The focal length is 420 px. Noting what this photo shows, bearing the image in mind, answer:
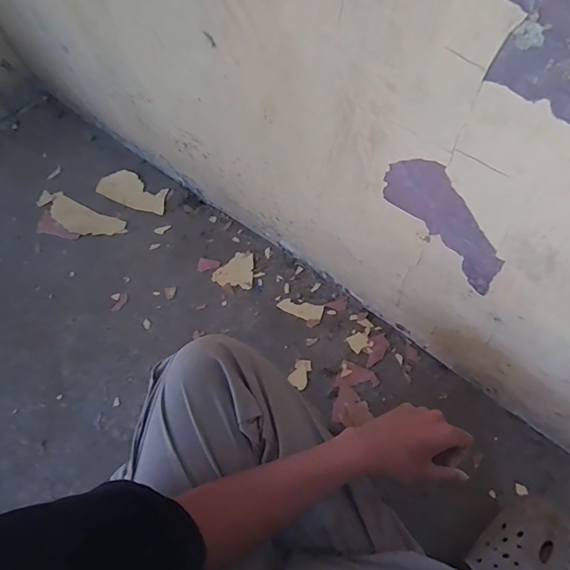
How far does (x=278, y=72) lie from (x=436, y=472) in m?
0.49

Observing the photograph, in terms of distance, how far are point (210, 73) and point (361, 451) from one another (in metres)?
0.51

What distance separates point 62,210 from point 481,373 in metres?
0.93

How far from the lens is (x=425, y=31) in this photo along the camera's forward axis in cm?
30.8

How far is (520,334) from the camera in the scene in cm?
51.2

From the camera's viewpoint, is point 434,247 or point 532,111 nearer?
point 532,111

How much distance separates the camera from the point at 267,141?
0.57m

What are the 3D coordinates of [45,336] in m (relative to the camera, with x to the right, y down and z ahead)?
(-0.477, 0.102, 0.839)

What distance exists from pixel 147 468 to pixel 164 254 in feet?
1.63

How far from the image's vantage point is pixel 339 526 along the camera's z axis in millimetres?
523

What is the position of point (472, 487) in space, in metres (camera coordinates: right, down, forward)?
(0.287, 0.309, 0.642)

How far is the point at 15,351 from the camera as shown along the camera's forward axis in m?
0.82

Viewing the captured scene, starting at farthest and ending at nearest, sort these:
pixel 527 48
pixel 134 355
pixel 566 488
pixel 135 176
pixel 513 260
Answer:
pixel 135 176, pixel 134 355, pixel 566 488, pixel 513 260, pixel 527 48

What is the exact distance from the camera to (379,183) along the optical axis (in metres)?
0.48

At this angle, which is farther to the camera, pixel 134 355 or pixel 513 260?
pixel 134 355

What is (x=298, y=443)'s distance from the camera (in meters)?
0.52

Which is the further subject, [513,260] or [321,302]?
[321,302]

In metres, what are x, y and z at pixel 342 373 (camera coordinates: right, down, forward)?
(0.099, 0.152, 0.727)

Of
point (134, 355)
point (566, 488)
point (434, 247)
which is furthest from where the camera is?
point (134, 355)

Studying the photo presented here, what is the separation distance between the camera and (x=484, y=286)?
19.26 inches

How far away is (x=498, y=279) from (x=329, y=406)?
1.175 ft

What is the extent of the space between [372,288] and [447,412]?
24.3 cm

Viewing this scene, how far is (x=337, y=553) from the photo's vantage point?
514mm
